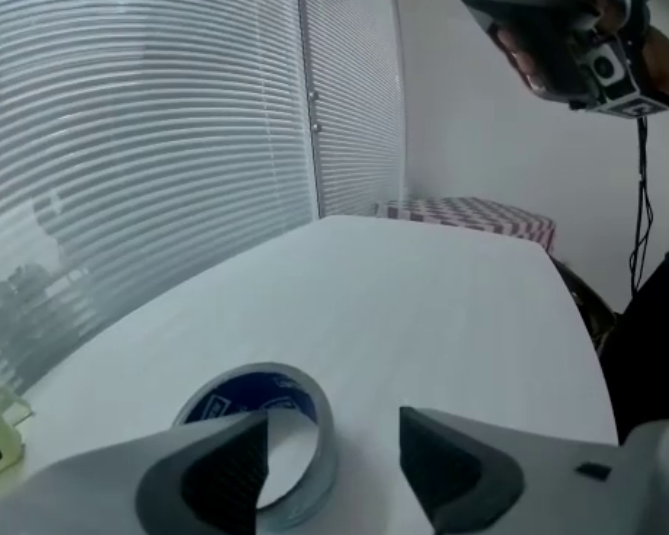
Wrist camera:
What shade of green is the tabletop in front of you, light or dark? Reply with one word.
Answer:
White
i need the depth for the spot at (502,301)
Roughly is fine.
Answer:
About 9 inches from the camera.
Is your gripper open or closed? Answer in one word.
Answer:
Open
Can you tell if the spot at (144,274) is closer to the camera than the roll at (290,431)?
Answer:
No.
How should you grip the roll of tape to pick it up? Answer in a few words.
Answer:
Pinch its ring wall gently
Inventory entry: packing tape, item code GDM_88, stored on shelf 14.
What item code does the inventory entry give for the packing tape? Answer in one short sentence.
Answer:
The item code is GDM_88.
